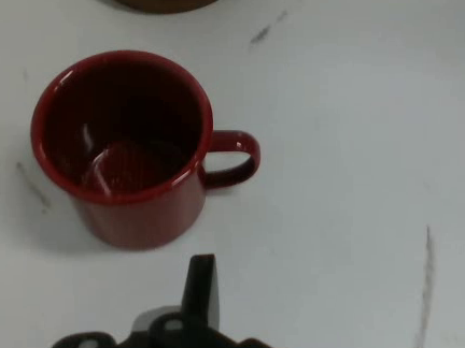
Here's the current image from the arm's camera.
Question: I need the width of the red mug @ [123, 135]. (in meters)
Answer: around 0.098 meters

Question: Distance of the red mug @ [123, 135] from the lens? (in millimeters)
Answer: around 455 millimeters

